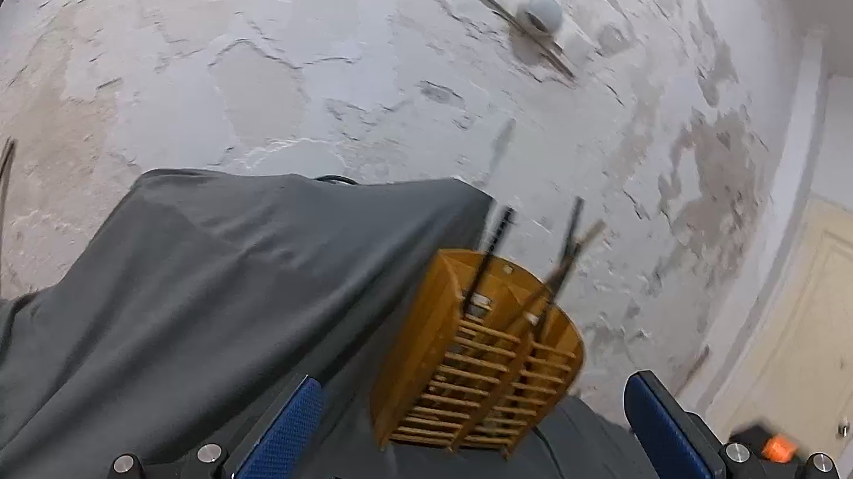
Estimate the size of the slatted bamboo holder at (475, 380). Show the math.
Actual size ≈ 17.8 cm
Edges: (443, 447), (527, 270)
Size in pixels = sqrt((527 - 443)^2 + (447 - 270)^2) = 196 px
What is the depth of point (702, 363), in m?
1.339
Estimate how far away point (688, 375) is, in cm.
137.4
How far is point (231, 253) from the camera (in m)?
0.178
